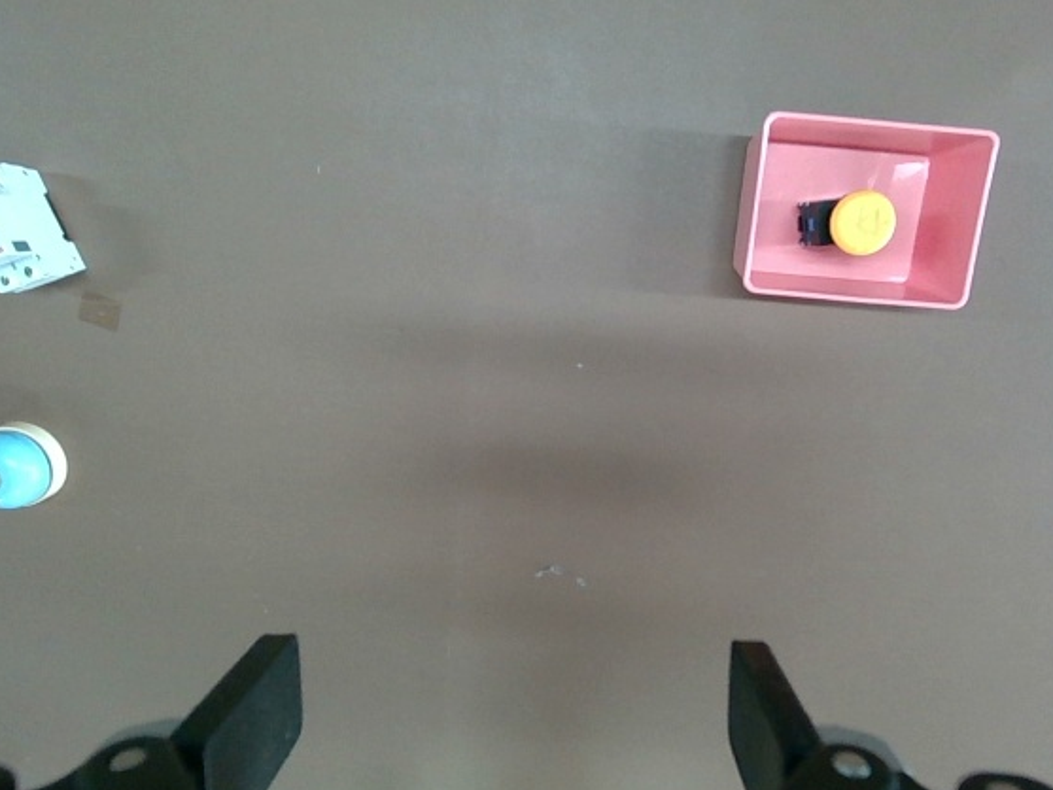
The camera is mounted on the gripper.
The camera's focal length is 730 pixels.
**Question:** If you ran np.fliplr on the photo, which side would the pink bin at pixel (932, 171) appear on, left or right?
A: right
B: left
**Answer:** B: left

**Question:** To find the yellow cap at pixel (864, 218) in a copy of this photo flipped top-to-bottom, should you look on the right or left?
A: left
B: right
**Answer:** B: right

